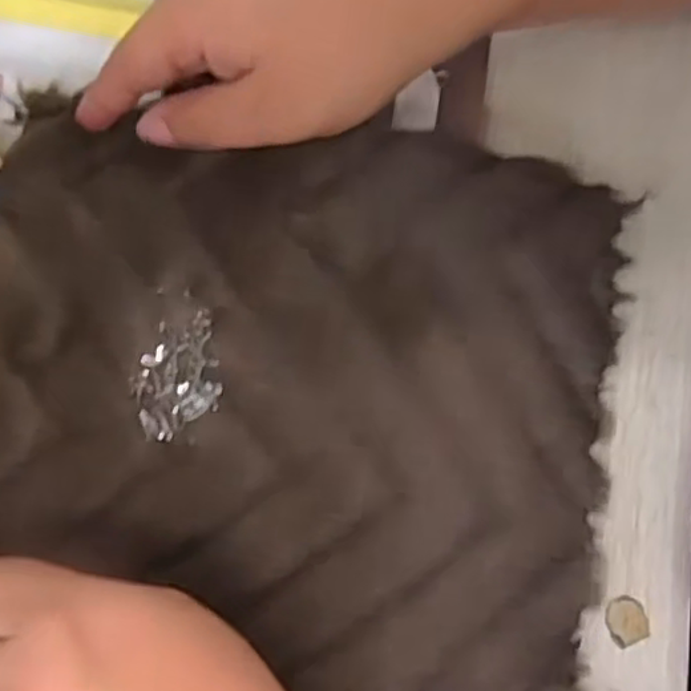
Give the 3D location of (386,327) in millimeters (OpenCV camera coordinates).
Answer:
(15, -6, 314)

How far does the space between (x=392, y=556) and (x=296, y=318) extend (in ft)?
0.329

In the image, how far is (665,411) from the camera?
14.04 inches

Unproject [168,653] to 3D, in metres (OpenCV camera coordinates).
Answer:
(-0.054, 0.094, 0.222)

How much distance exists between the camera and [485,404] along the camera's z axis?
0.318 m

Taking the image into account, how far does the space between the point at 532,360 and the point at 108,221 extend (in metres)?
0.184

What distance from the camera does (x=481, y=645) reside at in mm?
292

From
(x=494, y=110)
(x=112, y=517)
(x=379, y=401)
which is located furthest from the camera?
(x=494, y=110)

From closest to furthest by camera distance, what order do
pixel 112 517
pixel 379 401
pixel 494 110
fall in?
pixel 112 517, pixel 379 401, pixel 494 110

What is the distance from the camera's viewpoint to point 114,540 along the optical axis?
0.276 meters

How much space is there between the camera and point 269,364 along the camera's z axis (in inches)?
12.08

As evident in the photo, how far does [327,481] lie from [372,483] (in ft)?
0.058

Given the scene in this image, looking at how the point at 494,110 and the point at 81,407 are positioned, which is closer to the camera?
the point at 81,407

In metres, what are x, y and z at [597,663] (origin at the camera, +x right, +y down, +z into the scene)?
(0.104, 0.134, 0.324)

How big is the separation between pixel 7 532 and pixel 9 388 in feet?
0.182

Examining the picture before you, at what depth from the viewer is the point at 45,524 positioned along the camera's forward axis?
27.3 cm

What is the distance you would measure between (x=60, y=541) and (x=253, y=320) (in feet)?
0.373

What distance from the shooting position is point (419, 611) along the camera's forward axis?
0.949 feet

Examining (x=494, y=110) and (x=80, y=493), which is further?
(x=494, y=110)

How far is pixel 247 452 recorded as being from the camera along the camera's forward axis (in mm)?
297

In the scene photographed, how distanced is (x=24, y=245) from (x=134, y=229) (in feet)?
0.146

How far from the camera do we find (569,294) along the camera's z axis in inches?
13.62

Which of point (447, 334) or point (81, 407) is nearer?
point (81, 407)
